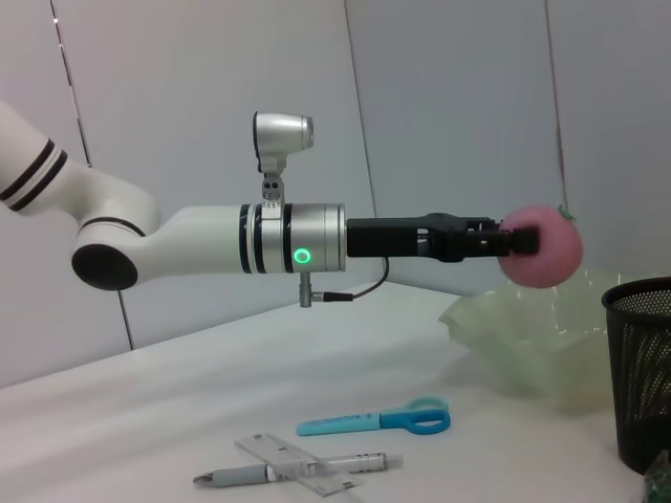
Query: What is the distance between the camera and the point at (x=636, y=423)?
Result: Roughly 14.9 inches.
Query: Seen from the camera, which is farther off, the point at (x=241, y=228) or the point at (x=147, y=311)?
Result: The point at (x=147, y=311).
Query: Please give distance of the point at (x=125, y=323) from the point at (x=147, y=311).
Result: Roughly 1.2 inches.
